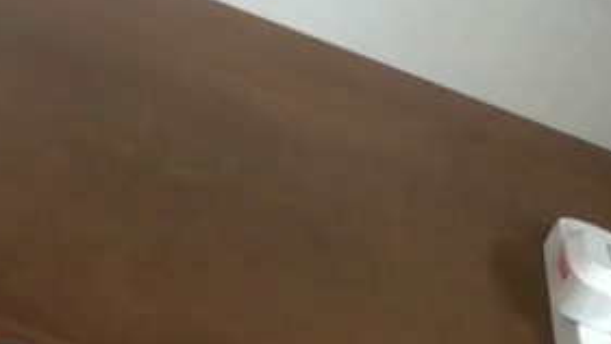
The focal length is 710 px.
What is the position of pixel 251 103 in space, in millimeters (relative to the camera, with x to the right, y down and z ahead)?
(-36, -48, 497)

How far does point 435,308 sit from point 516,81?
0.974ft

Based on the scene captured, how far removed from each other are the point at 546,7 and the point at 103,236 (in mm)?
403

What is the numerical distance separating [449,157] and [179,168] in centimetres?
20.8

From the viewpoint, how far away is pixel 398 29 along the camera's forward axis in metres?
0.604

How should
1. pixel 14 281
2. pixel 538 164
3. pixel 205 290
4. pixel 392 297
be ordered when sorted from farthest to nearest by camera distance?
pixel 538 164
pixel 392 297
pixel 205 290
pixel 14 281

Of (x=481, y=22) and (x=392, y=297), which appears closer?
(x=392, y=297)

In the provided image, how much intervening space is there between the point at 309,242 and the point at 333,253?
1.4 centimetres

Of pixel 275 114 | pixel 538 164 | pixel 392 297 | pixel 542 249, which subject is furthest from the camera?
pixel 538 164

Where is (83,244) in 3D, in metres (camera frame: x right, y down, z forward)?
(-0.103, 0.034, 0.346)

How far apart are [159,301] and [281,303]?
0.058 m

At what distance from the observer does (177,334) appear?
319 millimetres

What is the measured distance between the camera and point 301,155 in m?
0.464

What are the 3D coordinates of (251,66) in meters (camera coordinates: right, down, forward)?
(-0.040, -0.081, 0.543)

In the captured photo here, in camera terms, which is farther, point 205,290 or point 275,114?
point 275,114

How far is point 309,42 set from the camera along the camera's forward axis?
0.610 m

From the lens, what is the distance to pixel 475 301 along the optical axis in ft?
1.295

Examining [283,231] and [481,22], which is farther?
[481,22]

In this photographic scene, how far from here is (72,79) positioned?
457 millimetres

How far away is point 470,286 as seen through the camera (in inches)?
15.91

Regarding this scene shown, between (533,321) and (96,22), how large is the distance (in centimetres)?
36.5

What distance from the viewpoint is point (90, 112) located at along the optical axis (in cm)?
43.4

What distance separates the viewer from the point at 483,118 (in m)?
0.592
